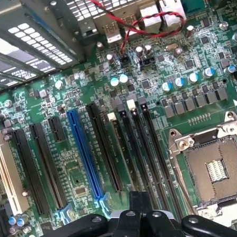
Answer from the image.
What's the spatial distance between the motherboard at (112, 95) and the spot at (159, 179)? The estimated distance from the spot at (159, 179) to the motherboard at (112, 95) is 9.4 centimeters.
Where along the depth axis is the motherboard at (112, 95), counting from the camera? The motherboard at (112, 95) appears at a camera distance of 20.8 centimeters.
Estimate how far the spot at (53, 51) lies from the spot at (42, 71) in the physical scene. The distance of the spot at (42, 71) from the spot at (53, 51) is about 4.8 centimeters.
What's the depth of the spot at (159, 179) in this frame? The photo places the spot at (159, 179) at a depth of 20.1 centimeters.
What's the range from the camera to the spot at (224, 142)? The distance between the camera and the spot at (224, 142) comes out to 19.5 centimeters.
Need depth of the spot at (42, 71) from the camera. The distance from the camera to the spot at (42, 71) is 20.6 centimeters.
Find the distance between the spot at (53, 51) and the camera. The estimated depth of the spot at (53, 51) from the camera is 16.4 centimeters.
What's the distance from my viewpoint to the spot at (174, 110)? Measured from the camera, the spot at (174, 110) is 20.1 centimeters away.
